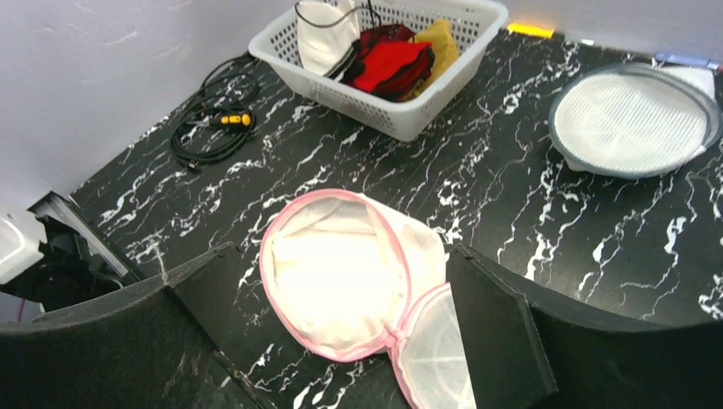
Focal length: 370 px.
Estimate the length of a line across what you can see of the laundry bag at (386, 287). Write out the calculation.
Real size ≈ 15.4 cm
Endpoints: (347, 361), (421, 223)
Apparent size = √((421 - 347)² + (361 - 223)²) = 157 px
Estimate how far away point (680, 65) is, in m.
0.55
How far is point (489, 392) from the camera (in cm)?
10.4
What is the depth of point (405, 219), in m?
0.39
